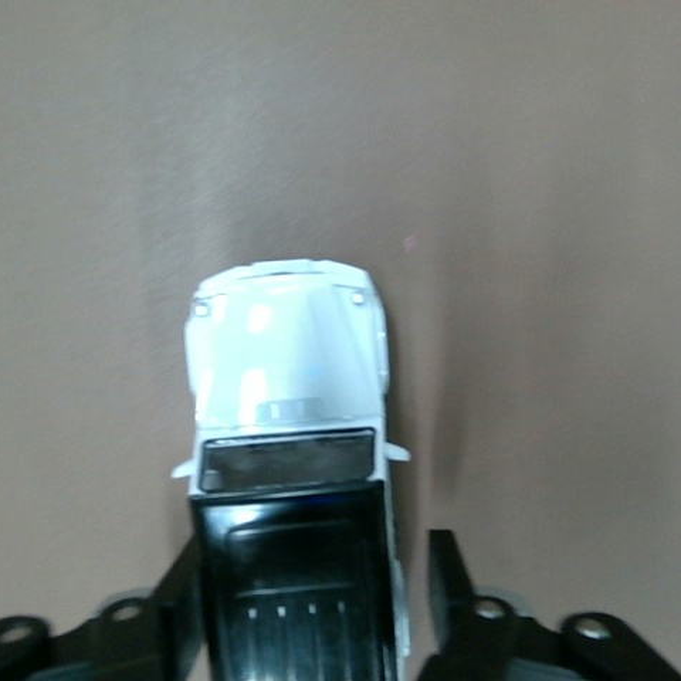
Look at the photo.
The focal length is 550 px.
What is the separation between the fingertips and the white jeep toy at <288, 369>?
~59mm

